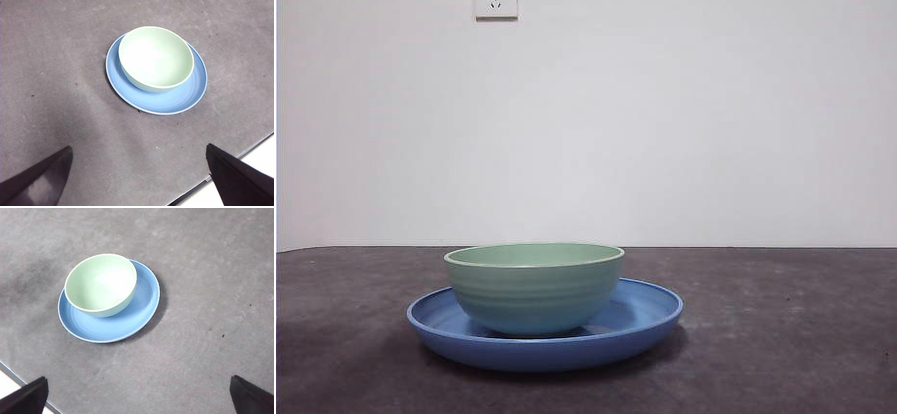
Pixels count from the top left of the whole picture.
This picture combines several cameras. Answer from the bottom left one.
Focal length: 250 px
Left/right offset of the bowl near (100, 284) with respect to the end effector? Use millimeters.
Left 77 millimeters.
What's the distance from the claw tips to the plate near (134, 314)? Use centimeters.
Approx. 34 centimeters.
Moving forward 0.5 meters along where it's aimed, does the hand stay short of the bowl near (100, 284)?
Nope.
